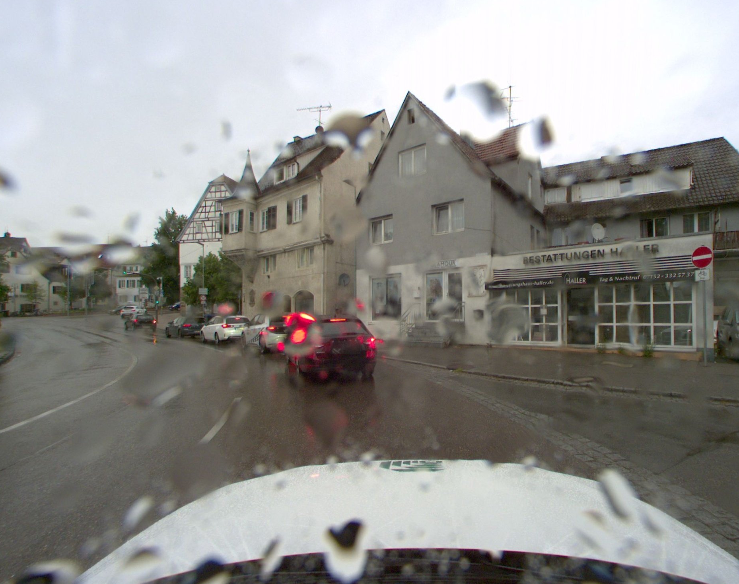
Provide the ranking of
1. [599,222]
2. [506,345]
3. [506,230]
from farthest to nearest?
[599,222] > [506,230] > [506,345]

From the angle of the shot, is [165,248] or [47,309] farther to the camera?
[165,248]

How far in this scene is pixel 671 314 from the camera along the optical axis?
10903mm

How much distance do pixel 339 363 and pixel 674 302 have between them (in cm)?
1028

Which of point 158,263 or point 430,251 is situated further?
point 158,263

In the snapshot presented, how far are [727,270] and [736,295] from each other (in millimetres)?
1337

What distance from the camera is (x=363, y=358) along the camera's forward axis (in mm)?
8381

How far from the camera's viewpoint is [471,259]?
1602 centimetres

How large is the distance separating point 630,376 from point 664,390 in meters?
1.32

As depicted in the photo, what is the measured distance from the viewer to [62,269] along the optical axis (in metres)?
78.6

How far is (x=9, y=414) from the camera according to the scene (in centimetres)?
695

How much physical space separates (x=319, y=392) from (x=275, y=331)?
23.6ft

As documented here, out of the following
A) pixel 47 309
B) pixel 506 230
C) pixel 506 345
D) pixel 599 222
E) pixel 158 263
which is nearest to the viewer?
pixel 506 345

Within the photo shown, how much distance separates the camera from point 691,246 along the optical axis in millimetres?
10997

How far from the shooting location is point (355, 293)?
791 inches

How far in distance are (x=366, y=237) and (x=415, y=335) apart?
6.31 meters

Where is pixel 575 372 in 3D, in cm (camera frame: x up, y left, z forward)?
(-187, -491, 863)

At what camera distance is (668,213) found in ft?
64.4

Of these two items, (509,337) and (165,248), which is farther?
(165,248)

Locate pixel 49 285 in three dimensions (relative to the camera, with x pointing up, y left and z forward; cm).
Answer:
(93, 5432, 7210)

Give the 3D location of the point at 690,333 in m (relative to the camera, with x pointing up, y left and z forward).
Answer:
(-1.25, -9.77, 10.77)

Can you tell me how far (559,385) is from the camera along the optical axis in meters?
7.57

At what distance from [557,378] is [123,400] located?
872 centimetres
